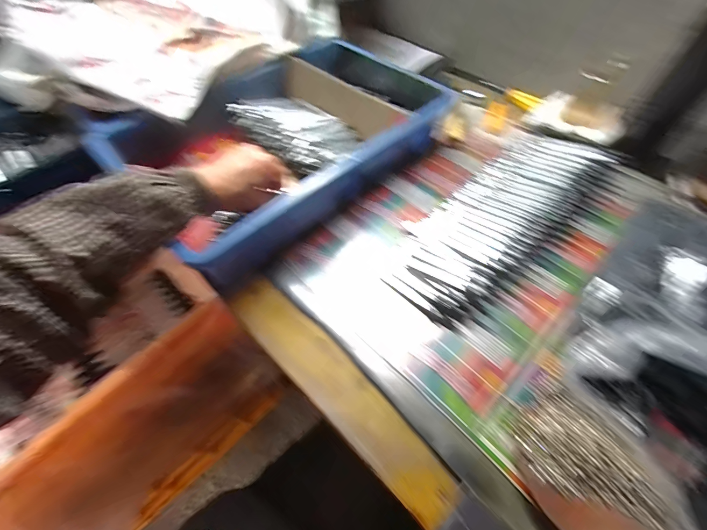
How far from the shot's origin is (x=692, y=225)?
0.333 meters

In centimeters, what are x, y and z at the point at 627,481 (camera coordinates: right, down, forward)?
(21.6, 17.1, 24.6)

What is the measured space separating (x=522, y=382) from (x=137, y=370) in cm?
50.6

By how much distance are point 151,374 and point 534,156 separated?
26.58 inches

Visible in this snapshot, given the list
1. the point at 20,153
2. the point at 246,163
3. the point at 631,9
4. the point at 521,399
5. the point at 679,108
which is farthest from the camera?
the point at 20,153

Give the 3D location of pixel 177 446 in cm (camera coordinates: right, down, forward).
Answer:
(-36.4, 37.7, 64.5)

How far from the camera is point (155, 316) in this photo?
72.0cm

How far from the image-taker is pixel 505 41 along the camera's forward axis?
0.580 meters

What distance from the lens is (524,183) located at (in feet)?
1.431

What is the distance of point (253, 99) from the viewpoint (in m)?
0.519

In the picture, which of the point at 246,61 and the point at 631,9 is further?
the point at 631,9

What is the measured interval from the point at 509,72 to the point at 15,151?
1044 millimetres

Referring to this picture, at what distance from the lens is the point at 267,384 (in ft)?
2.350

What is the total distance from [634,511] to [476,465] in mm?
114

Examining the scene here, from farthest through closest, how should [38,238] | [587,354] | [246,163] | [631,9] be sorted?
1. [631,9]
2. [246,163]
3. [587,354]
4. [38,238]

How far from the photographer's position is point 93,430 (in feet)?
1.468

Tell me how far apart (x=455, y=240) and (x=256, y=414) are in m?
0.728

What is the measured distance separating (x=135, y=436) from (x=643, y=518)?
0.663 m

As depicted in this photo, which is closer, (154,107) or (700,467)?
(700,467)

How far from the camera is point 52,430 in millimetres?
396

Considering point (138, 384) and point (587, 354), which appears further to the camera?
point (138, 384)

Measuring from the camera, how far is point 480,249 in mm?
366

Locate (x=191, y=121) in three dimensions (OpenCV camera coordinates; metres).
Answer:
(-0.253, -0.226, 0.488)
